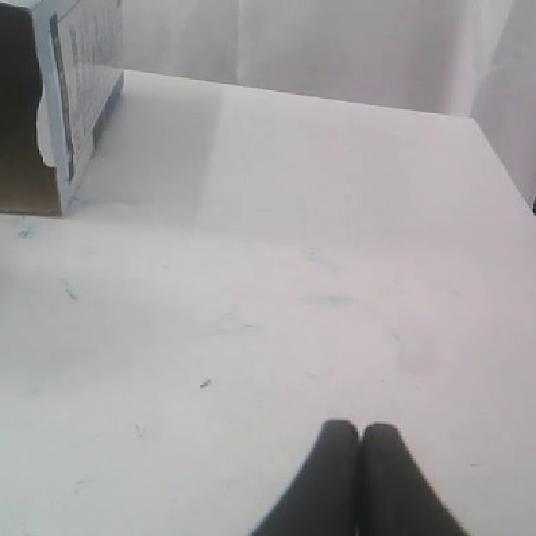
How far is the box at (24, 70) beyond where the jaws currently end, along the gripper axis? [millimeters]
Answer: I'd say 303mm.
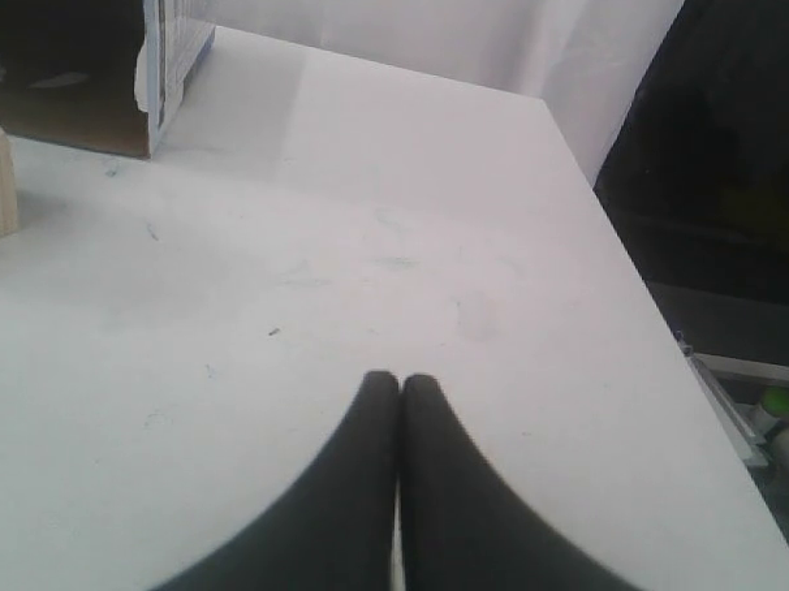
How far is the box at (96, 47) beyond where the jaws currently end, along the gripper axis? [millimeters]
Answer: I'd say 318mm.
